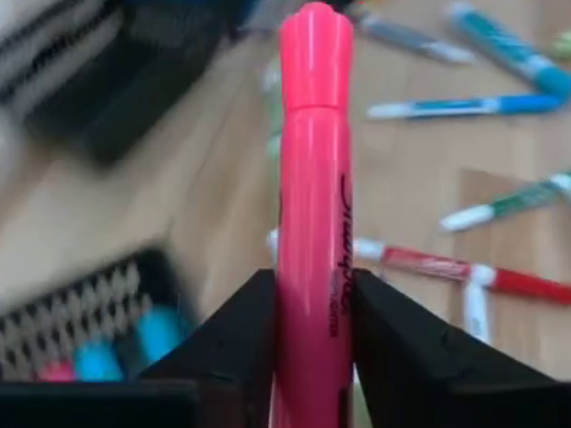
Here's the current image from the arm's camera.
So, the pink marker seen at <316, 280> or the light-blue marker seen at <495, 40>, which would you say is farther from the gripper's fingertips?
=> light-blue marker
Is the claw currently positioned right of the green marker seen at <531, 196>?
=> nope
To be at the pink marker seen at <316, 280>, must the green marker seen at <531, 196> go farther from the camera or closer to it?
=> closer
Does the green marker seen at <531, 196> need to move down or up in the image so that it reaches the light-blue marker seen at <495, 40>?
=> up
